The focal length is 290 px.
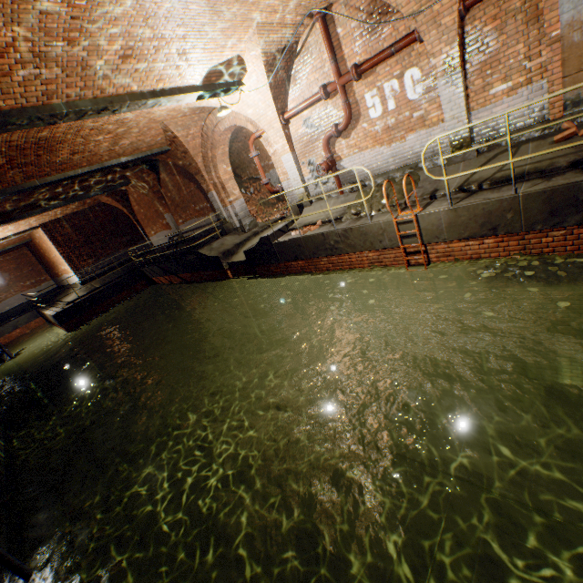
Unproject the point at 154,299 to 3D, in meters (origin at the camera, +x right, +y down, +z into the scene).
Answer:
(-8.76, 0.49, 18.62)

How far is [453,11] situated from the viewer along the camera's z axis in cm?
560

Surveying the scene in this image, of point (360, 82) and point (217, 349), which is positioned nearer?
point (360, 82)

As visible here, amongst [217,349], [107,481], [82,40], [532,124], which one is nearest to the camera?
[82,40]

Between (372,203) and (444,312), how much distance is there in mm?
3261

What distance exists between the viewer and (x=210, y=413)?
11719mm

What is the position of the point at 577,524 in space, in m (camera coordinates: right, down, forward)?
(4.83, 3.92, 4.91)

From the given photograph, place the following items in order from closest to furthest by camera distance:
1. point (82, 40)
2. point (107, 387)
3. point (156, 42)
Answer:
1. point (82, 40)
2. point (156, 42)
3. point (107, 387)

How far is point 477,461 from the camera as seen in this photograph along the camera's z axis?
20.5 ft

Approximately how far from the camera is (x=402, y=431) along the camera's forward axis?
24.7 feet

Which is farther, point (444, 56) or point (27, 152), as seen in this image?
point (27, 152)

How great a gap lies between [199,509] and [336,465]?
4.03 metres

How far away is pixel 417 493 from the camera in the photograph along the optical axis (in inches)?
250

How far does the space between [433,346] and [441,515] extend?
3652mm

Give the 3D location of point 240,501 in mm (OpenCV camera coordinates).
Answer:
(-1370, 5588, 7758)

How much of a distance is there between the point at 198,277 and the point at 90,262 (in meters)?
9.06

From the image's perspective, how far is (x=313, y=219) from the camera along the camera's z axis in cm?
929

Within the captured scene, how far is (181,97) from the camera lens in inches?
281

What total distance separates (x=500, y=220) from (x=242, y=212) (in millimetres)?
10469

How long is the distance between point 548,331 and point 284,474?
7.20 m

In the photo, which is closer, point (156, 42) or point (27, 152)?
point (156, 42)

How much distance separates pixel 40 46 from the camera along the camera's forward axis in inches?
166

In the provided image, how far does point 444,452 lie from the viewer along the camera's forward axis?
6.70 metres
